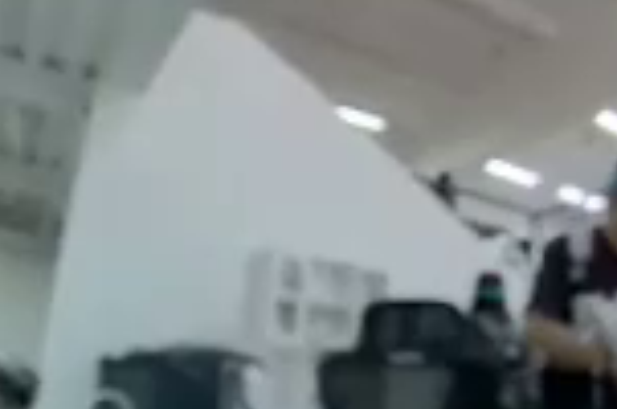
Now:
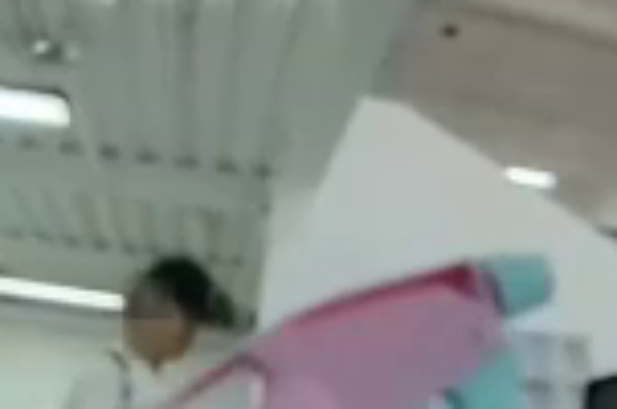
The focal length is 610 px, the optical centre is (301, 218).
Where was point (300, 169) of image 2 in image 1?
[126, 75]
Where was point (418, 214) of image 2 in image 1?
[242, 138]
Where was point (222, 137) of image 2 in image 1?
[51, 30]
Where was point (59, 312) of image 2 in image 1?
out of view
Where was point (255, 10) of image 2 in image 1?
out of view
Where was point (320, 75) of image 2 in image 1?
out of view
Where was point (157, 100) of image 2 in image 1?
out of view
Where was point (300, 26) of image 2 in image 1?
out of view
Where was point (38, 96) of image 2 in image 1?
out of view
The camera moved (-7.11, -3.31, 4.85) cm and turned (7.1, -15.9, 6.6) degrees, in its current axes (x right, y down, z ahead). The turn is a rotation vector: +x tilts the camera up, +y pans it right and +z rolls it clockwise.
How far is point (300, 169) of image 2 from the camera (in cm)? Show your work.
In image 1: (126, 75)
Lens distortion: small
With the camera's turn undone = (126, 75) rotated by (-7.1, 15.9, -6.6) degrees = (291, 168)
Disparity in x = 291 - 300 = -9 px, too small to triangulate
Estimated depth ≈ 318.6 cm
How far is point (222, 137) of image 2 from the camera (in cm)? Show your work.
In image 1: (51, 30)
Lens distortion: too large to triangulate
Estimated depth ≈ 338.4 cm
